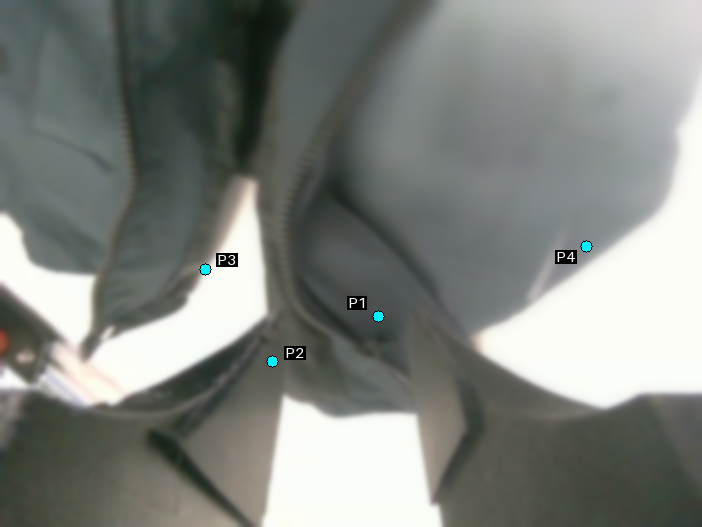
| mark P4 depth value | 21.7 cm |
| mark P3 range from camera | 34.4 cm |
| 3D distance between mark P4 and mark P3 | 27.0 cm |
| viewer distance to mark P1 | 24.7 cm |
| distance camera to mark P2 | 11.4 cm |
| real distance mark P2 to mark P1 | 13.8 cm |
